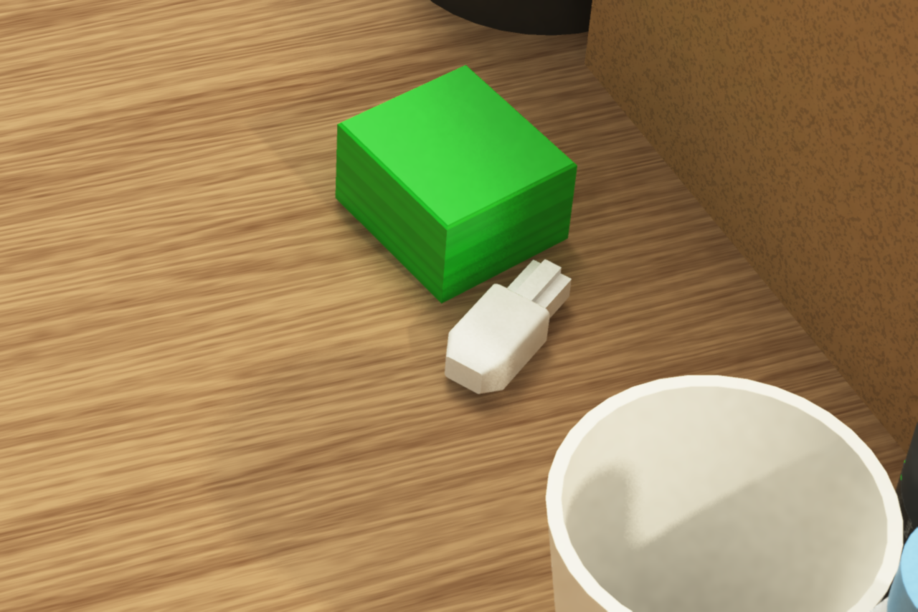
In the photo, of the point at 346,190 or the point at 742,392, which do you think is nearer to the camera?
the point at 742,392

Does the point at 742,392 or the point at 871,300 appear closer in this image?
the point at 742,392

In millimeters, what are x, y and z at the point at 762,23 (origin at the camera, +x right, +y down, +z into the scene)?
(75, -70, 576)

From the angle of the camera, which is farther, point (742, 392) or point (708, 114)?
point (708, 114)

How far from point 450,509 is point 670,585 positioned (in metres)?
0.063

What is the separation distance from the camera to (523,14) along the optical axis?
0.675 m

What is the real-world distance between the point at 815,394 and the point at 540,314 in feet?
0.238

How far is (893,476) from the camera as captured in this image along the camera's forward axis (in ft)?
1.879

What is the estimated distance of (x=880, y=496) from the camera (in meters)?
0.468

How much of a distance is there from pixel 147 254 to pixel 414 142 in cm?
7.6

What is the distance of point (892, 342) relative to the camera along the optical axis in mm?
568

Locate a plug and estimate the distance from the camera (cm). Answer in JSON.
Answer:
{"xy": [505, 328], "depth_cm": 58.3}

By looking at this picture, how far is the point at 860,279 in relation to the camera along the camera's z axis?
57.2cm

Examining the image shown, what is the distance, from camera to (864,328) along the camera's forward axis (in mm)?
578

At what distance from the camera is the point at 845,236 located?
57.2 centimetres

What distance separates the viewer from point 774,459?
493mm

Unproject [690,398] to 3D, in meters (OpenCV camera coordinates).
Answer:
(0.048, 0.019, 0.487)

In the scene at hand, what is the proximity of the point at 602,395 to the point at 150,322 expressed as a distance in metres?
0.116
